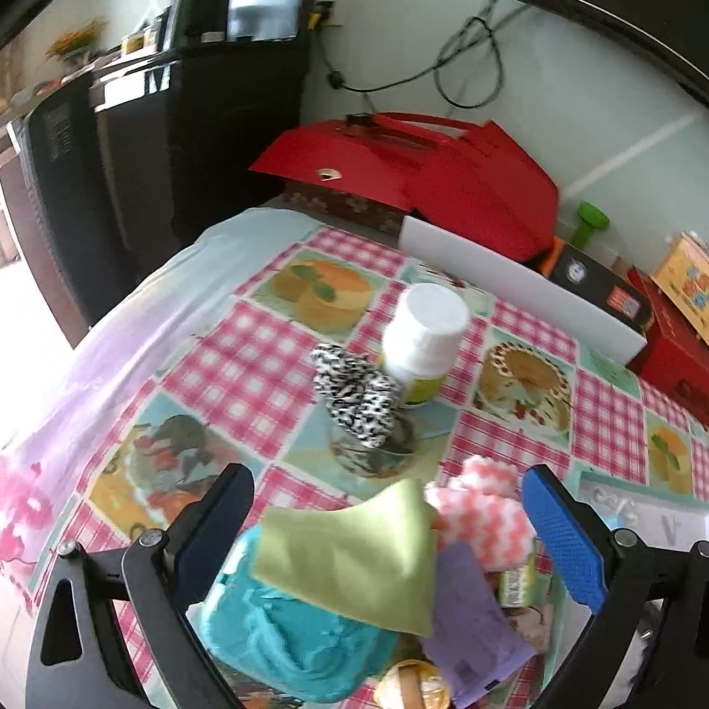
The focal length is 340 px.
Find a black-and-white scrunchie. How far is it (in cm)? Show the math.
Location: (360, 395)
Endpoints: (332, 416), (373, 365)
Apparent span = sqrt((373 - 332)^2 + (416 - 365)^2) = 65 px
Actual span ≈ 5.0 cm
Depth = focal length * actual span / apparent span = 340 * 5.0 / 65 = 26.2 cm
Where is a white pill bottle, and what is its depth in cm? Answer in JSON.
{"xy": [421, 339], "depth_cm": 21.8}
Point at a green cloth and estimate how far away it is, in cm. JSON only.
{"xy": [364, 561], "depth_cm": 13.3}
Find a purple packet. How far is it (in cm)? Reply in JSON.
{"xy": [473, 645], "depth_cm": 14.8}
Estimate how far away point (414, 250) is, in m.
0.459
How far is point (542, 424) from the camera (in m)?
0.305
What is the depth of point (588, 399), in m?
0.335
